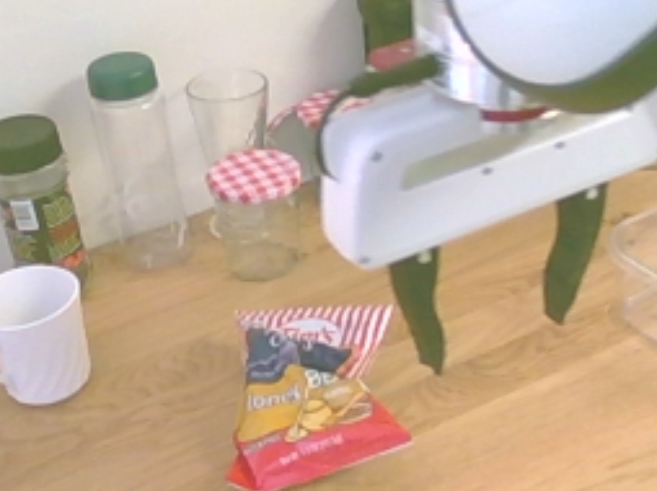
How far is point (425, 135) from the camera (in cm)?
48.3
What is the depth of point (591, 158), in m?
0.541
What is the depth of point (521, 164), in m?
0.521
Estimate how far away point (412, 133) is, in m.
0.479
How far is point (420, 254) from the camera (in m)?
0.534
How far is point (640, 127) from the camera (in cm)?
54.4
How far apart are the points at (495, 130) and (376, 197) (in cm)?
7.0
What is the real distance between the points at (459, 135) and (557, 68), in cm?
15.9
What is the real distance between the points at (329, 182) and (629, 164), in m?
0.174
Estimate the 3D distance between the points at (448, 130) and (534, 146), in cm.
5.6
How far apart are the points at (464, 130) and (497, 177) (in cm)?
3.8
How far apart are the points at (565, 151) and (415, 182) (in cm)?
8.9
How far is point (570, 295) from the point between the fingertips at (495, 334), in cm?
5.0
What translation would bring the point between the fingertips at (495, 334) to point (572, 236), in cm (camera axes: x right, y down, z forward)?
3.8, -5.6, -3.4
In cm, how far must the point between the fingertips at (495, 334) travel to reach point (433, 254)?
9.7
